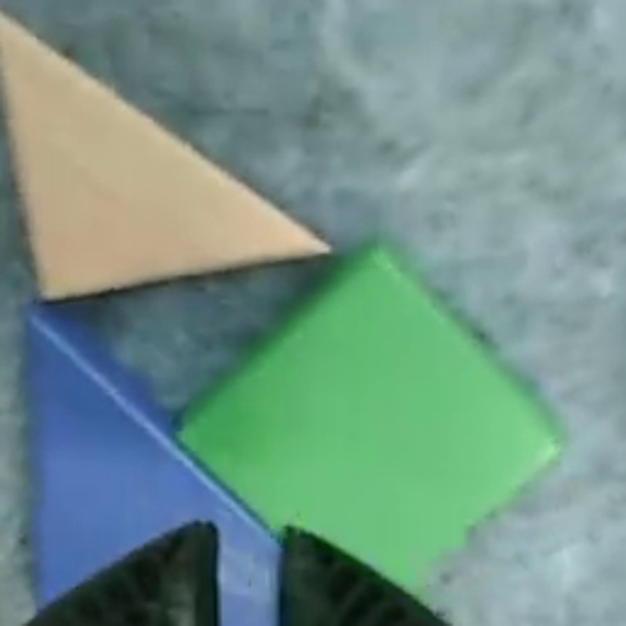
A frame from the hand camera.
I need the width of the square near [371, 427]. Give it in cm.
Approximately 3.5 cm.
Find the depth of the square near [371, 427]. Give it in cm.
Approximately 13.5 cm.
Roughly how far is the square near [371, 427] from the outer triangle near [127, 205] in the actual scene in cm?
Approximately 4.0 cm.
